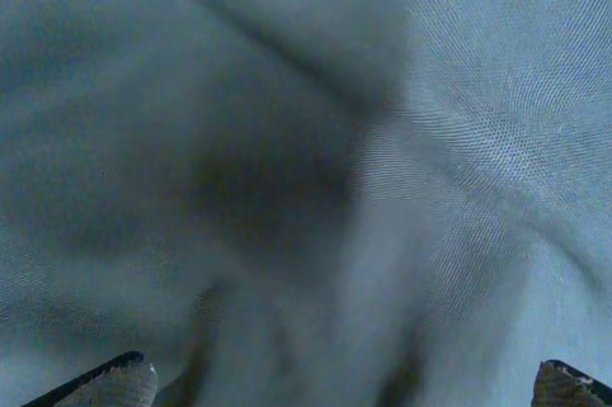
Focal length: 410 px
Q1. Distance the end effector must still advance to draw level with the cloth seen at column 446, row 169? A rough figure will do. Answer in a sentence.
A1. The fingertips would draw level with the cloth seen at column 446, row 169 after a forward move of 0.05 m.

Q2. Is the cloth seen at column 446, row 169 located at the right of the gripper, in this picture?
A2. yes

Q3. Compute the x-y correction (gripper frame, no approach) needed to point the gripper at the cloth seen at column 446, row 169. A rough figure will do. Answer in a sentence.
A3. The in-plane displacement from the gripper axis to the cloth seen at column 446, row 169 amounts to 0.03 m to the right and 0.03 m up.

